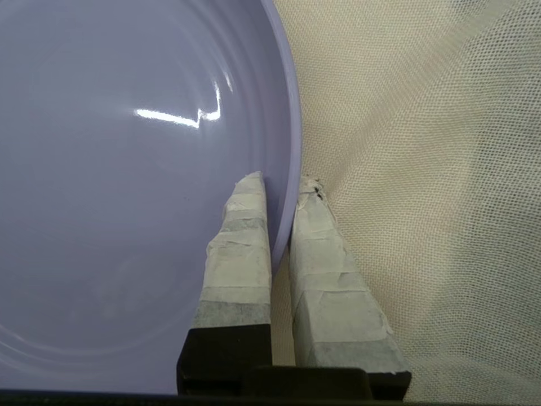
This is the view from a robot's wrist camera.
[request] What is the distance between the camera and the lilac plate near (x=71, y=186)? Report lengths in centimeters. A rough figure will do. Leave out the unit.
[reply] 15
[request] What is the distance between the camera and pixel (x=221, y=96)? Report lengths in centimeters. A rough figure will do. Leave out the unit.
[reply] 14
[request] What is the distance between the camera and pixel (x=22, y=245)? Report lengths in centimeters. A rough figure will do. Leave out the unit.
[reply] 15
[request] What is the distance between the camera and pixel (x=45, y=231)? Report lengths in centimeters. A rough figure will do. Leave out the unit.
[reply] 15
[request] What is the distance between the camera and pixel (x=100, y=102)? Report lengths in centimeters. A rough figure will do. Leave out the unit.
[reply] 15
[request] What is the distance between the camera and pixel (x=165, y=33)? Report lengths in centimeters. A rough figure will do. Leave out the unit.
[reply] 14
